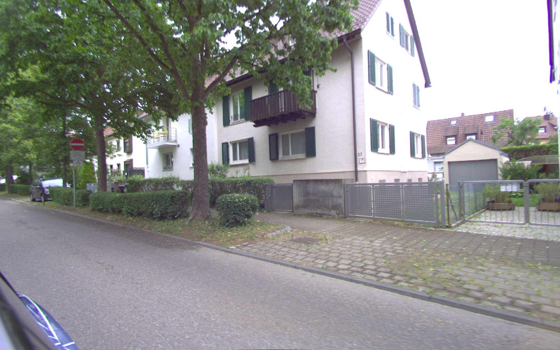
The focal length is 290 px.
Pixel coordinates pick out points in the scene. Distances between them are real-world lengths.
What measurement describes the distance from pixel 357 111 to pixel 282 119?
3309 mm

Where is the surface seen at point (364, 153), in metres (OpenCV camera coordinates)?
(3.61, -0.82, 11.84)

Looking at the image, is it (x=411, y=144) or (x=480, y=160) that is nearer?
(x=411, y=144)

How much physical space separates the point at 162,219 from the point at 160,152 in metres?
15.7

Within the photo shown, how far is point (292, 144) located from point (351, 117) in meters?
3.42

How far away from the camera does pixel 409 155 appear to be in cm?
1551

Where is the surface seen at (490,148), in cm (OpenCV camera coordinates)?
(1430, -163, 1936)

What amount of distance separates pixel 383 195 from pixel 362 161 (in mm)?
3611

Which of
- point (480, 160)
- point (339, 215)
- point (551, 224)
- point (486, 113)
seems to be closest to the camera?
point (551, 224)

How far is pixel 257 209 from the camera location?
7.64 metres

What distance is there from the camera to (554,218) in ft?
28.7

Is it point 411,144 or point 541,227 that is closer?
point 541,227

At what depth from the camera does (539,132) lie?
25706mm

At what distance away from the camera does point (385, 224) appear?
26.7ft

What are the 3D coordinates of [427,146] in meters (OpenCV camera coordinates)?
(9.45, -1.65, 18.08)

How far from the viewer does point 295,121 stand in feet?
46.8

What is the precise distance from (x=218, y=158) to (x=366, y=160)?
993 cm

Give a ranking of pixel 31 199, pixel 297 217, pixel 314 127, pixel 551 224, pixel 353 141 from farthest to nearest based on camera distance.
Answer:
pixel 31 199
pixel 314 127
pixel 353 141
pixel 297 217
pixel 551 224

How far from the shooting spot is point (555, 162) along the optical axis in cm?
1871

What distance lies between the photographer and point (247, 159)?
17191 mm

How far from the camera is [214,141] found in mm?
18406

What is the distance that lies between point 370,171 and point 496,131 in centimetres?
2321

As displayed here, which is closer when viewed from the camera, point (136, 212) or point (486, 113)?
point (136, 212)
